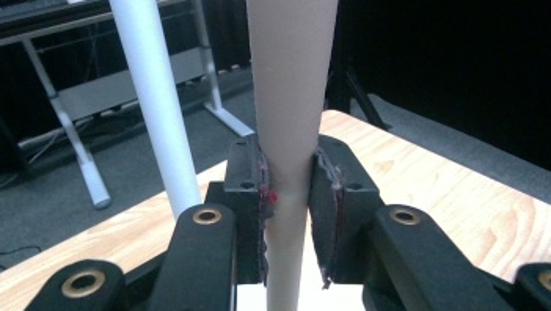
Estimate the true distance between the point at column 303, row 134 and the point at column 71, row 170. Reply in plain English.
Looks like 177.8cm.
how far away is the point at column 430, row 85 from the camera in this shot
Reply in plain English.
Somewhere near 148.8cm.
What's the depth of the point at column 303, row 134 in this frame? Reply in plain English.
The camera is 8.6cm from the point at column 303, row 134.
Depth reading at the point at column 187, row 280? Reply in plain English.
About 5.4cm from the camera.
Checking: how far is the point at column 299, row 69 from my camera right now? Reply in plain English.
The camera is 7.3cm from the point at column 299, row 69.
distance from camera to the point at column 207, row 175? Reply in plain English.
Approximately 55.3cm.
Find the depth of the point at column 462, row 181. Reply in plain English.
About 49.5cm from the camera.
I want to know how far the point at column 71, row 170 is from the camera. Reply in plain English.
The camera is 156.5cm from the point at column 71, row 170.
